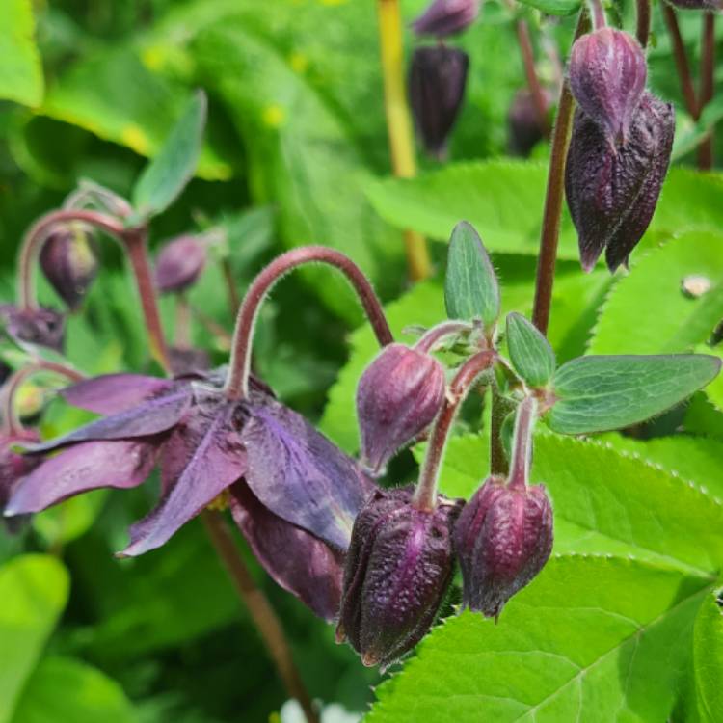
### Tell me the distance from the camera to the small green leaflet at pixel 172,163.
A. 176 millimeters B. 435 millimeters C. 277 millimeters
C. 277 millimeters

### Guess how far the wilted purple flower at pixel 210,466 is from the lens.
A. 221 millimeters B. 149 millimeters
A. 221 millimeters

### How far is it from the wilted purple flower at pixel 210,466 over to the small green leaflet at pixel 172,163?
A. 198 millimeters B. 328 millimeters C. 72 millimeters D. 119 millimeters
C. 72 millimeters

### The spot at 550,604: less than 400 millimeters from camera?
A. No B. Yes
B. Yes

